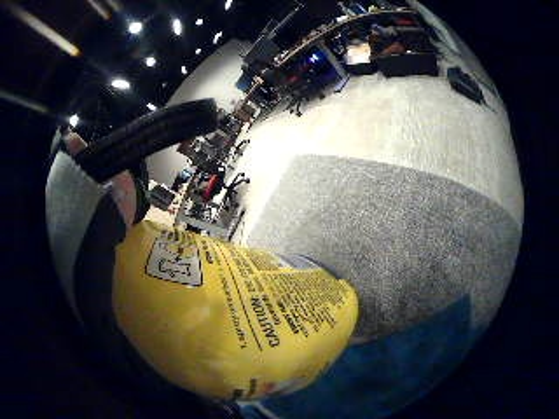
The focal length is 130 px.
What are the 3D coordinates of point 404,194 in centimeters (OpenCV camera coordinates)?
(8.6, -0.5, 7.2)

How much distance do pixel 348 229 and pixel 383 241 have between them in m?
0.03

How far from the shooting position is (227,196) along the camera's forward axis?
2.19 meters

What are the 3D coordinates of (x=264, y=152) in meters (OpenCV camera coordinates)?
(-0.293, -0.761, 1.957)

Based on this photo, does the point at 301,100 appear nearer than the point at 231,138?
Yes

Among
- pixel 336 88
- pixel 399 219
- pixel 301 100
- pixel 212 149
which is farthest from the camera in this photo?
pixel 212 149

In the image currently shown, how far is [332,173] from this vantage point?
12.8 cm

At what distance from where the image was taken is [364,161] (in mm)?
105

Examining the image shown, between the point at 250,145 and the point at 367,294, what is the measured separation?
2.96m

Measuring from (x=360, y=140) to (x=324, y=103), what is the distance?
36.16 inches

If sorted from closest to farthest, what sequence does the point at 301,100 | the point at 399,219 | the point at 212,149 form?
1. the point at 399,219
2. the point at 301,100
3. the point at 212,149

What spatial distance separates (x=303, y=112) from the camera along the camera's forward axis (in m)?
1.60

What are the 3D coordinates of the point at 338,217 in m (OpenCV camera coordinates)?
(0.046, 0.013, 0.106)

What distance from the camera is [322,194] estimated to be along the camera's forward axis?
0.417 ft

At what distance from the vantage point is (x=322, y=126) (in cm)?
116.0

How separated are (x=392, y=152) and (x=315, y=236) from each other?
806 mm

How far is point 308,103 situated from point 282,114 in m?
0.74

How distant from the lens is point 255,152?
2.23 m

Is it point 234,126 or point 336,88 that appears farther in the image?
point 234,126

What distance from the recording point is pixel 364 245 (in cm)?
8.2

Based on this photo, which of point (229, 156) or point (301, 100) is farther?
point (229, 156)

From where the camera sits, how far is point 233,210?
197.5 centimetres

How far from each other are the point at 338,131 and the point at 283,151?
2.346 ft
